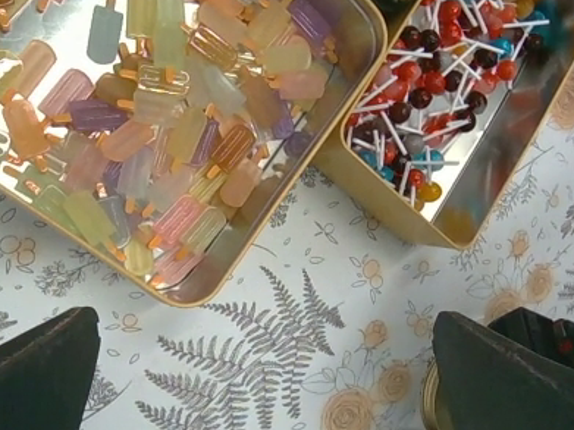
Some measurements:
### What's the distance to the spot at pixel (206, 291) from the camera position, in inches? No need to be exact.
11 inches.

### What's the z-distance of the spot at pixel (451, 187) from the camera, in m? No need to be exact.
The camera is 0.39 meters from the spot at pixel (451, 187).

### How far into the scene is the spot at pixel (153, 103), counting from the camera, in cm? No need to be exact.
29 centimeters.

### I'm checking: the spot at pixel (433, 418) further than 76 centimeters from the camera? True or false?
False

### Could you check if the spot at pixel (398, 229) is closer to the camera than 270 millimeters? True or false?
False

